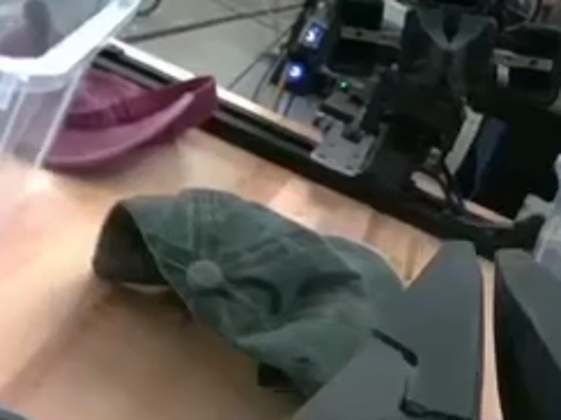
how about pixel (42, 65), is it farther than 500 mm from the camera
No
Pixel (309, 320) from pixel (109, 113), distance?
296 mm
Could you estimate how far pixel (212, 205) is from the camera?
416 mm
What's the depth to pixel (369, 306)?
423 mm
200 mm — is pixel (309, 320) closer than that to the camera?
No
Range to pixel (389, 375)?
68 mm
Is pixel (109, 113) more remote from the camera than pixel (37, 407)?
Yes
